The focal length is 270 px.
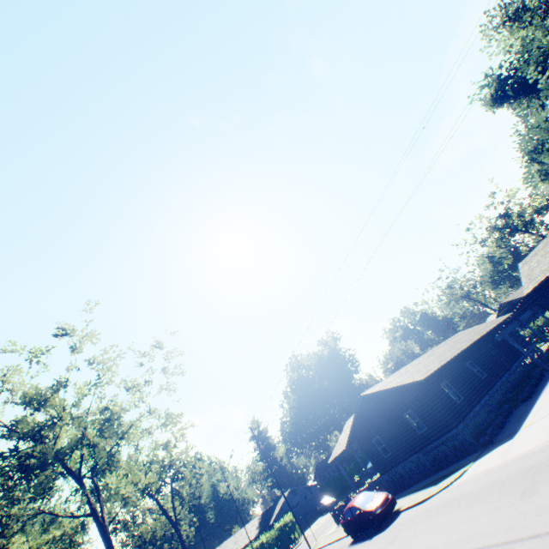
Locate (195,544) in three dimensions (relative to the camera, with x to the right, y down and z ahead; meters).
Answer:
(-20.52, 69.78, 71.00)

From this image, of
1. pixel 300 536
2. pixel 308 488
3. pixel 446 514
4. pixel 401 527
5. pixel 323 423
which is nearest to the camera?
pixel 446 514

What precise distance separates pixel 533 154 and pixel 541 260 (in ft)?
57.0

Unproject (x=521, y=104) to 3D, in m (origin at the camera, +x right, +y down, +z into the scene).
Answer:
(30.27, -20.90, 33.69)

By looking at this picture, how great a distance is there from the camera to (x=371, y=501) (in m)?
17.4

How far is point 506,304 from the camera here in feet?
139

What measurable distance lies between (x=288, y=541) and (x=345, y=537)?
22.7 m

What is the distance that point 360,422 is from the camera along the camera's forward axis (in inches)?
1017

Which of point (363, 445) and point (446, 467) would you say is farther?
point (363, 445)

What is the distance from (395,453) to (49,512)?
2642 cm

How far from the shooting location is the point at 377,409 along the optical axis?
2409 centimetres

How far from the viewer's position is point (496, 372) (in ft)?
81.0

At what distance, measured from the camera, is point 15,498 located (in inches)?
819

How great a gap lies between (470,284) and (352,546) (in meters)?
64.0

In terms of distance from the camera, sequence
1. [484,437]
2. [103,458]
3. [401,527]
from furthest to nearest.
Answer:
[103,458], [484,437], [401,527]

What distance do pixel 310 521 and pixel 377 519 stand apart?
41448mm

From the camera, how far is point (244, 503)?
233 feet

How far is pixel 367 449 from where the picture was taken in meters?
25.6

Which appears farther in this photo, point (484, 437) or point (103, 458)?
point (103, 458)

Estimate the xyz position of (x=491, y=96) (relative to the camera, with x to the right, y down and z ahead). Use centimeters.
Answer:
(2844, -2328, 3591)

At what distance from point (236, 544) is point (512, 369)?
51.1m

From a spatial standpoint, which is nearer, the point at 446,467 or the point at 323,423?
the point at 446,467

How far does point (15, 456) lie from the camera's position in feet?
59.1
